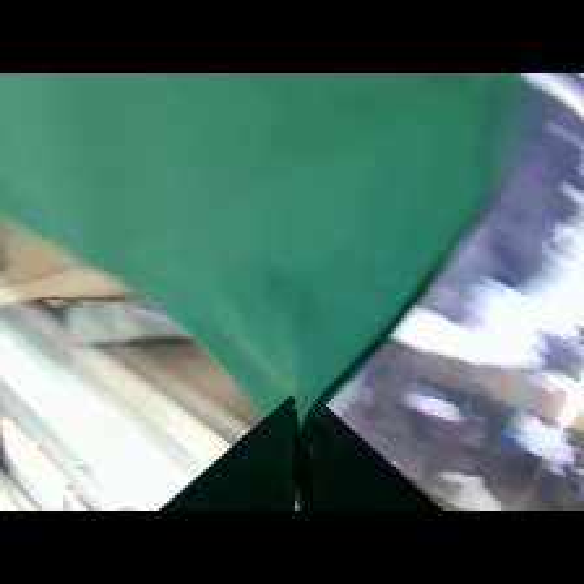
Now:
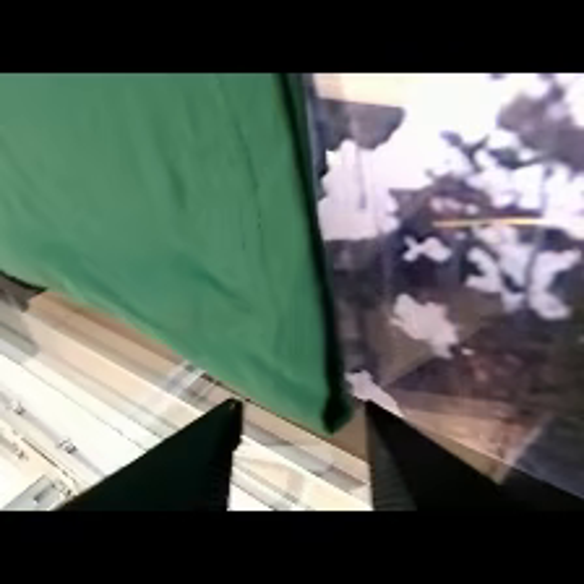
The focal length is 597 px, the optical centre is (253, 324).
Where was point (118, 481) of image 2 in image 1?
on the gripper
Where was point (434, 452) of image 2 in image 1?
on the gripper
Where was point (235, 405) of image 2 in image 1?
on the gripper
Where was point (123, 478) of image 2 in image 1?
on the gripper
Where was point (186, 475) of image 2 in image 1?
on the gripper
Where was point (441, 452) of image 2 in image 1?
on the gripper
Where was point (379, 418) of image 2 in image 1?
on the gripper
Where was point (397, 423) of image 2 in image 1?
on the gripper
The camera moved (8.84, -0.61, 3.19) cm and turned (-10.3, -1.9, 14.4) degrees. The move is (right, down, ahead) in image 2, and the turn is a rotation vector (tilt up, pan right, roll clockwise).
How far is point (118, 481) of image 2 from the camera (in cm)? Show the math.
Same point in image 1: it moves with the camera, so can't triangulate
Depth by eye ≈ 11.3 cm
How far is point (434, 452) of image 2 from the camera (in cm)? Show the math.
Same point in image 1: it moves with the camera, so can't triangulate
Depth by eye ≈ 12.8 cm
